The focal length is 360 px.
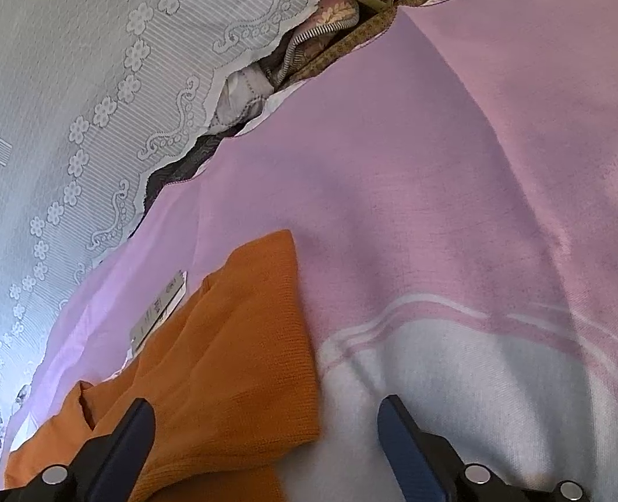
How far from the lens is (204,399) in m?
0.134

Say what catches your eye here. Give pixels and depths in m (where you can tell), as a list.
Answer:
- blanket [470,408]: 0.086 m
- white lace curtain [33,88]
- sweater [219,379]: 0.138 m

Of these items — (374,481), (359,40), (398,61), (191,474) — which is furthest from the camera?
(359,40)

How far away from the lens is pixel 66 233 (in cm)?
58.1

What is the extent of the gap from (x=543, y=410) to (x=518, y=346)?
2.2 centimetres

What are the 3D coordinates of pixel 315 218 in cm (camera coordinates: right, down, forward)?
(0.4, -1.9, 20.5)

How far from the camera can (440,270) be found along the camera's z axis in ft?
0.412

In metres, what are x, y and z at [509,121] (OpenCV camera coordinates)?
(0.094, -0.063, 0.141)

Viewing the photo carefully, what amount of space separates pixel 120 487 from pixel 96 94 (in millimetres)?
571

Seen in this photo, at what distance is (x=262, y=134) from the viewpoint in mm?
323

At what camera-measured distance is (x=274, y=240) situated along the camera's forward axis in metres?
0.190

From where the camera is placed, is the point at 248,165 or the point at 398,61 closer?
the point at 398,61

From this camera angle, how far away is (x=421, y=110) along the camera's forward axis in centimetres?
18.9

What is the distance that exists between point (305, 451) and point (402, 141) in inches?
6.32

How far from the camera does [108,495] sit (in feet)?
0.198

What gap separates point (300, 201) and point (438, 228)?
10.5 centimetres

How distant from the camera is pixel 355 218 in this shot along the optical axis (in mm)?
179

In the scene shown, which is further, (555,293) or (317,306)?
(317,306)
